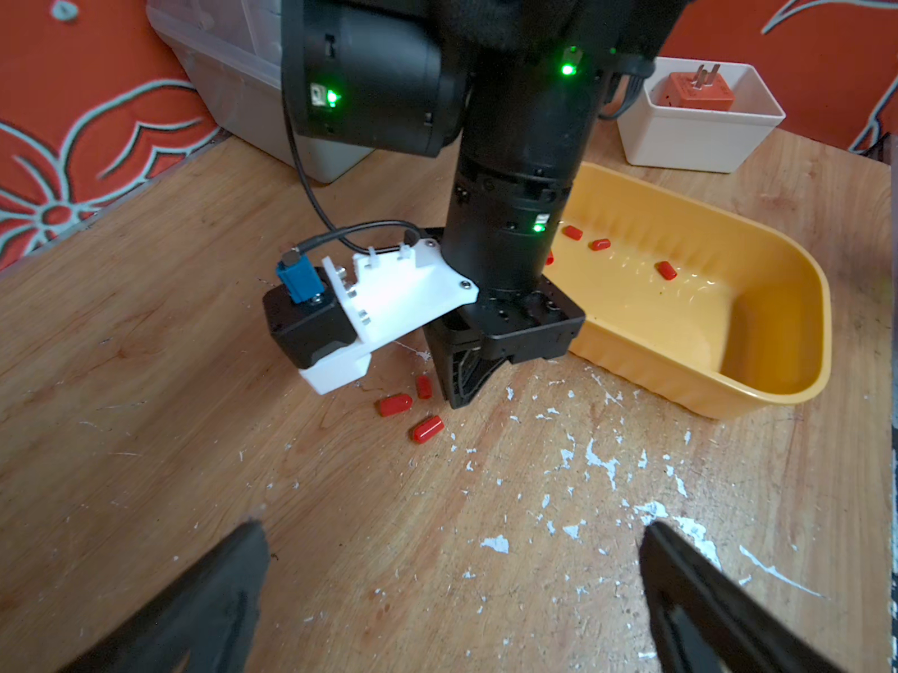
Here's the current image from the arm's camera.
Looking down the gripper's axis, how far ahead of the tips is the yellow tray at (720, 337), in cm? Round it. 23 centimetres.
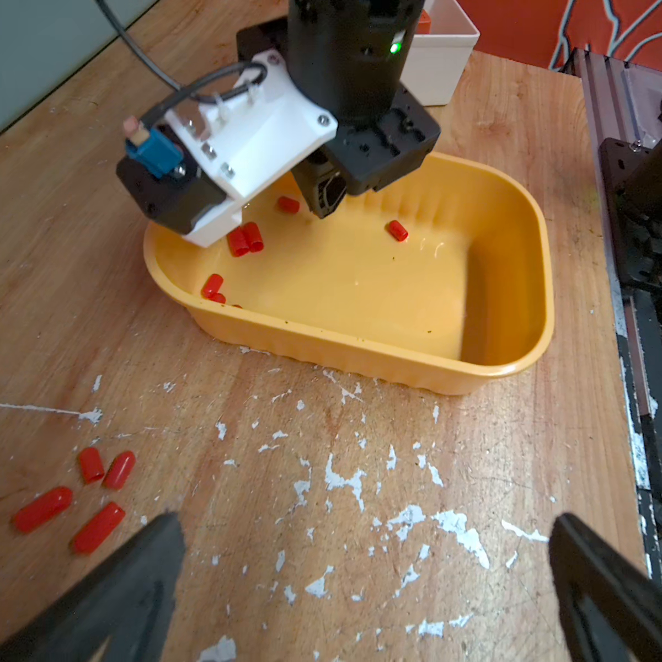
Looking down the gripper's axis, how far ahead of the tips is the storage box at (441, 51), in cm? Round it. 39 centimetres.
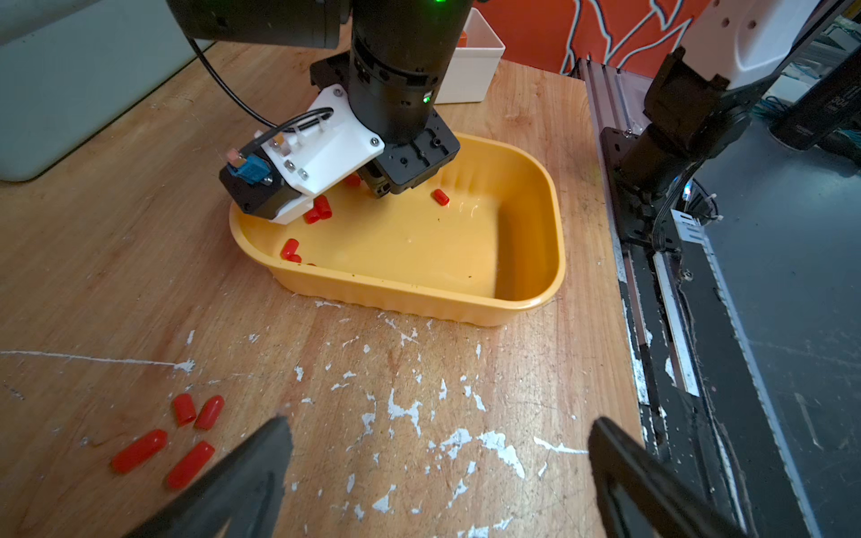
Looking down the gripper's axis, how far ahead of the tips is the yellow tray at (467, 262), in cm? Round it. 20 centimetres.
